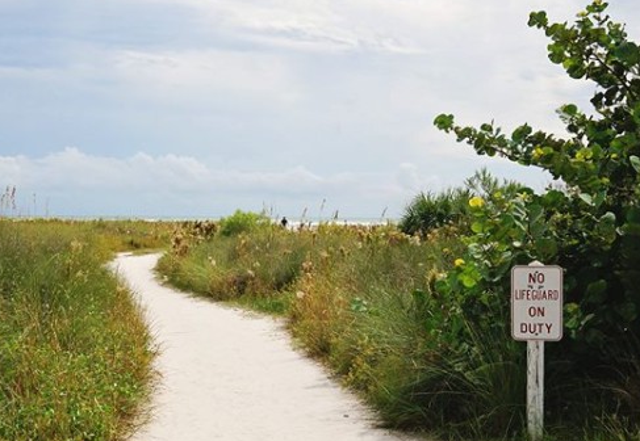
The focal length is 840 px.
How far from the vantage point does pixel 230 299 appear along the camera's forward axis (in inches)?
560

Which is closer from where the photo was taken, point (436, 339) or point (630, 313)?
point (630, 313)

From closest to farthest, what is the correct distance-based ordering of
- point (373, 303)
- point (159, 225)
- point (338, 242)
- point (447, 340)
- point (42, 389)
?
point (42, 389), point (447, 340), point (373, 303), point (338, 242), point (159, 225)

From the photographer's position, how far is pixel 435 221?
53.8ft

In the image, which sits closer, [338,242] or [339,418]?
[339,418]

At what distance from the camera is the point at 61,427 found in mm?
4938

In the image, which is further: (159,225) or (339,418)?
(159,225)

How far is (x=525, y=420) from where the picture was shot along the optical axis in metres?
5.96

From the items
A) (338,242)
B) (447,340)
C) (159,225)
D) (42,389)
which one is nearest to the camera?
(42,389)

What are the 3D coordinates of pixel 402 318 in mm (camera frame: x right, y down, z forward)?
(707, 854, 7404)

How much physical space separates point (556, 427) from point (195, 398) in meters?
3.13

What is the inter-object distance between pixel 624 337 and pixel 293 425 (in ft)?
8.20

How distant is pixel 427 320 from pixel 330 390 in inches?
65.3

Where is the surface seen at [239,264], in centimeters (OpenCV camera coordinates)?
(-149, 82, 1540)

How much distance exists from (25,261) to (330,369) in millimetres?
3676

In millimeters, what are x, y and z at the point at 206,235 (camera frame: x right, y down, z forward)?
(-3136, 422, 22987)

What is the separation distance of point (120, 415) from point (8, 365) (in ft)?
3.73

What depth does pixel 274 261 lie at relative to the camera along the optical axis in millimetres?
14694

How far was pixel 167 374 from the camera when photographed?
27.1 ft

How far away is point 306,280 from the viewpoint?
1214 cm

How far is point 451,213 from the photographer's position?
15.7m

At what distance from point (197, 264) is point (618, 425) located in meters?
11.8

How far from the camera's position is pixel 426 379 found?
6519mm
